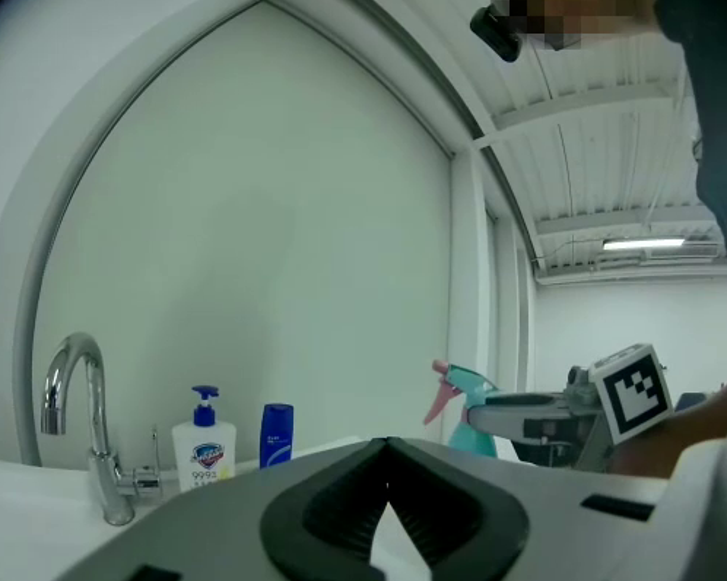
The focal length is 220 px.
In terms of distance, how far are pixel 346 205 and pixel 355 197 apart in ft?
0.194

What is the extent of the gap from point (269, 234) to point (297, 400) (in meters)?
0.444

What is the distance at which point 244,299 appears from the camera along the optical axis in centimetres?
49.3

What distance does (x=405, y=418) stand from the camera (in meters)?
0.820

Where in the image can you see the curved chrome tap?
(97, 413)

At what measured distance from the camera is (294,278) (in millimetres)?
592

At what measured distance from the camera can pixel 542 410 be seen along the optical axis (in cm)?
15.1

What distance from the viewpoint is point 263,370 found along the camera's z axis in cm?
49.3

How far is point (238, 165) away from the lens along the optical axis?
1.706 ft

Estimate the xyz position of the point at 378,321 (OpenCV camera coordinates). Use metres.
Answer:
(0.055, 0.113, 0.792)

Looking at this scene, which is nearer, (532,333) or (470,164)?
(470,164)

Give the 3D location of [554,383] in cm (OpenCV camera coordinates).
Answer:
(319.1, 145.5, 271.3)

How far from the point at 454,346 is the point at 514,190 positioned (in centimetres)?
180.2

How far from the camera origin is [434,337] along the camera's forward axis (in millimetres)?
1056

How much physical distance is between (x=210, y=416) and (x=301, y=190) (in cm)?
61.7

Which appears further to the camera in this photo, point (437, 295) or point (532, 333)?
point (532, 333)

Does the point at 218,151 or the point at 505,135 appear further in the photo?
the point at 505,135

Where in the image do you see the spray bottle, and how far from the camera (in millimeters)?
(464, 387), 218 millimeters

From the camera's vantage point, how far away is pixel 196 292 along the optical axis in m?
0.423
